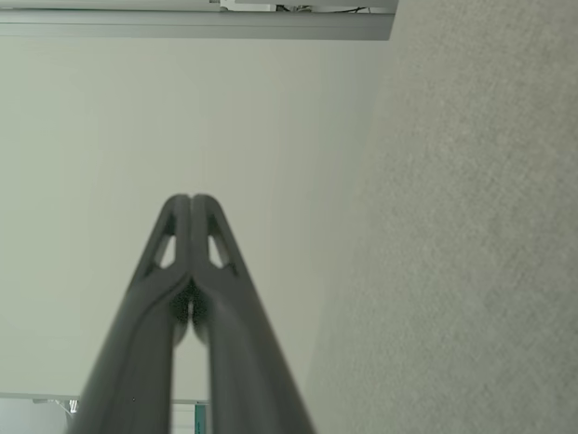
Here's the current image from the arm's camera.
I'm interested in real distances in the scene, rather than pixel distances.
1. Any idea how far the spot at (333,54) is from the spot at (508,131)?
approximately 50 centimetres
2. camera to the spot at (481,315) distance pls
approximately 24 centimetres
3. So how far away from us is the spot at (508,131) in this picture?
approximately 22 centimetres
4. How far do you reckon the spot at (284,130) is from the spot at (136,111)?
approximately 24 centimetres
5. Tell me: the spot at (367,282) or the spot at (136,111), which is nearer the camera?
the spot at (367,282)
